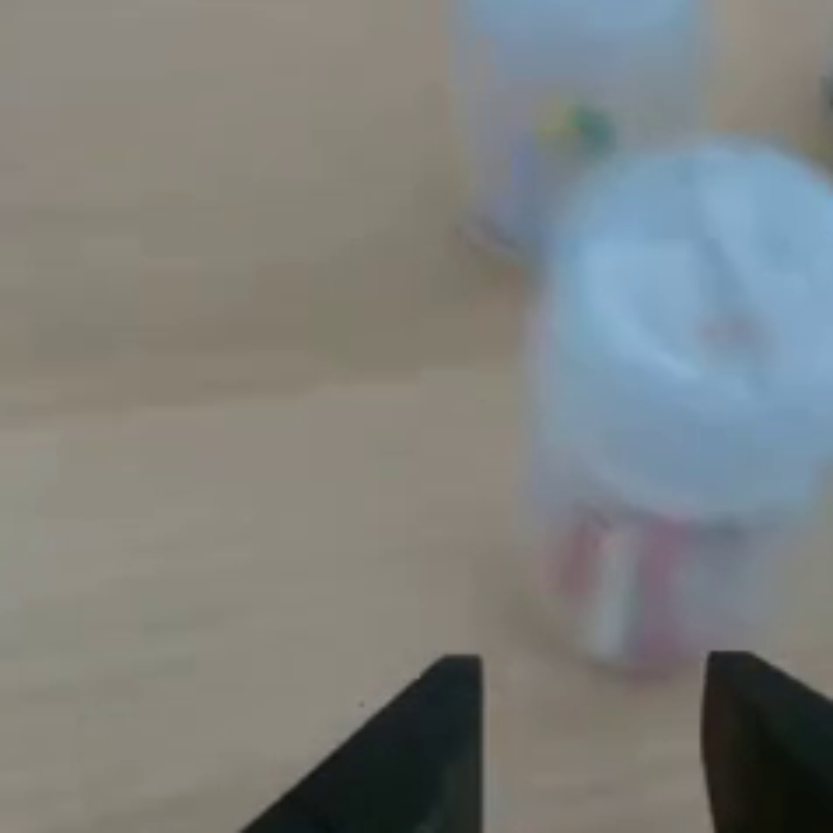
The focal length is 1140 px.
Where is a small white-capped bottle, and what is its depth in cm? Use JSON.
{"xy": [712, 341], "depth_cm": 10.0}
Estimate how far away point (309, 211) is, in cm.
18.2
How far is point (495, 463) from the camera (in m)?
0.16
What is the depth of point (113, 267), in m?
0.18
